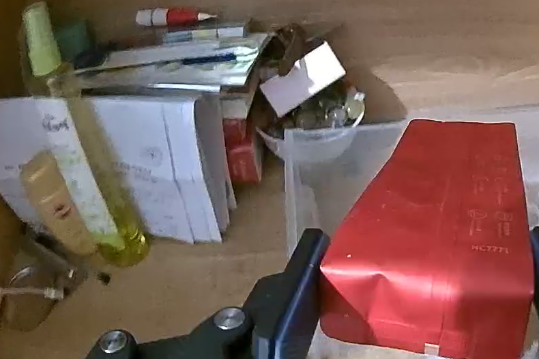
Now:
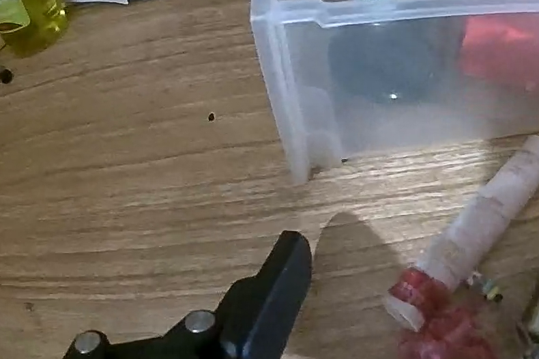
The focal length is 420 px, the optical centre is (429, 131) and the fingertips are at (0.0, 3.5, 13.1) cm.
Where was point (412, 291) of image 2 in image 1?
out of view
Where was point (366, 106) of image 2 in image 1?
[352, 335]
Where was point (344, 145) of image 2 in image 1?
[340, 349]
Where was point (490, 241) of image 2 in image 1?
out of view
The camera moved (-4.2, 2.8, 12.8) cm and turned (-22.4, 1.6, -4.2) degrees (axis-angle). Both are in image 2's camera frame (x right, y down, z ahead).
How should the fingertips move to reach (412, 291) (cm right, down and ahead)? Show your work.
In image 1: out of view, so can't triangulate
Estimated depth ≈ 11.6 cm
Right of the camera ≈ -0.5 cm
Down from the camera ≈ 4.7 cm
Offset = (right, down, depth) - fingertips = (-0.5, 4.7, 11.6) - (0.0, 3.5, 13.1) = (-0.5, 1.2, -1.5) cm
Would the fingertips close on that exact spot? yes
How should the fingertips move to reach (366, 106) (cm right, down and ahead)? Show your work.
In image 1: (352, 335)
Lens distortion: too large to triangulate
Estimated depth ≈ 12.0 cm
Right of the camera = (x - centre x) × depth / focal length = (366 - 429) × 12.0 / 420 = -1.8 cm
Down from the camera = (y - centre y) × depth / focal length = (106 - 131) × 12.0 / 420 = -0.7 cm
Offset = (right, down, depth) - fingertips = (-1.8, -0.7, 12.0) - (0.0, 3.5, 13.1) = (-1.8, -4.2, -1.1) cm
Would the fingertips close on that exact spot? no
